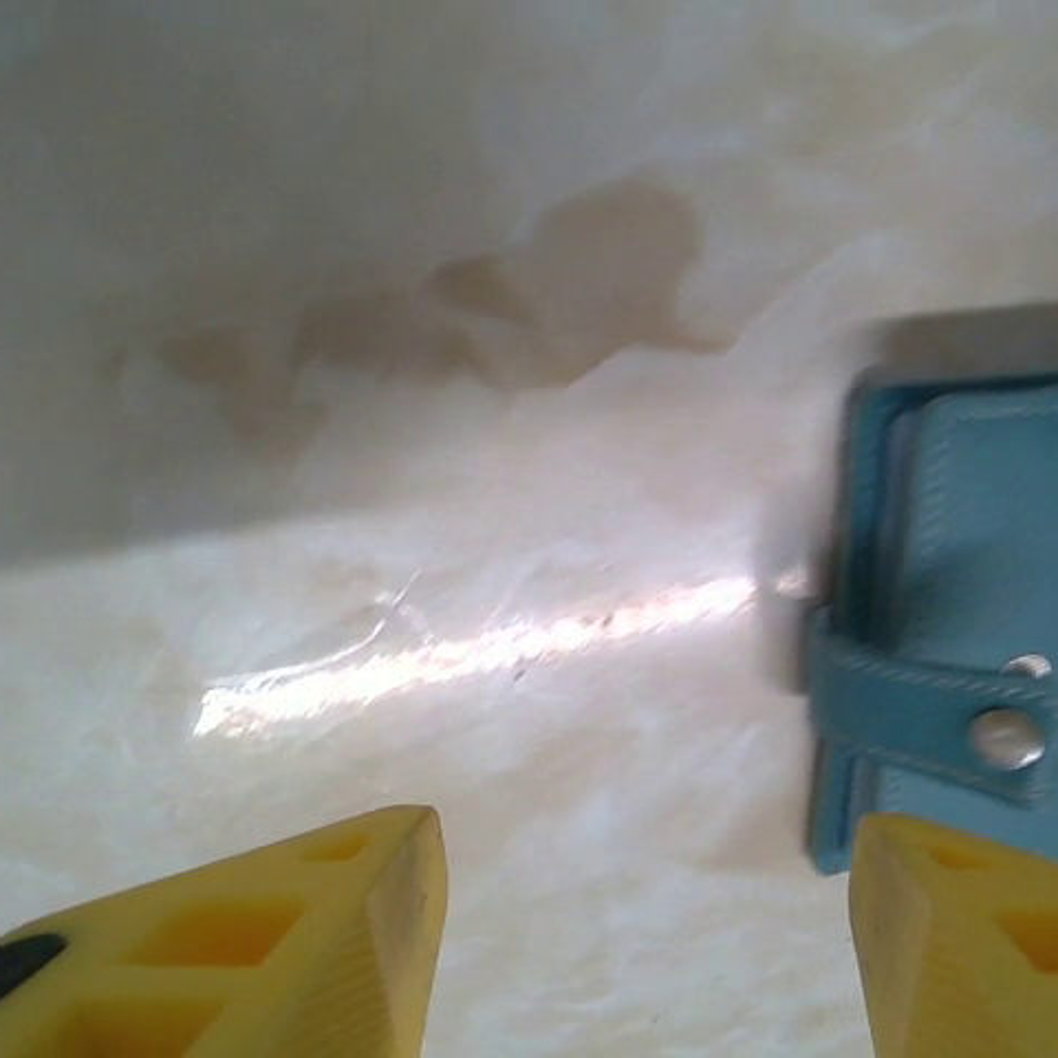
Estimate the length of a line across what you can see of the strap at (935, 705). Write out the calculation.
Physical size: about 1.8 cm
Edges: (916, 771), (948, 665)
Apparent size = sqrt((948 - 916)^2 + (771 - 665)^2) = 111 px
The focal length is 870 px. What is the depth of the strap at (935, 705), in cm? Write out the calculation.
Depth = focal length * physical size / apparent size = 870 * 1.8 / 111 = 14.1 cm
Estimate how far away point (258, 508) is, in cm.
12.3
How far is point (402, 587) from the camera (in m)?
0.134
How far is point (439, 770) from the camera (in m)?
0.148
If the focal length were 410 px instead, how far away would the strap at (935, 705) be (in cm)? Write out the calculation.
Depth = focal length * physical size / apparent size = 410 * 1.8 / 111 = 6.6 cm
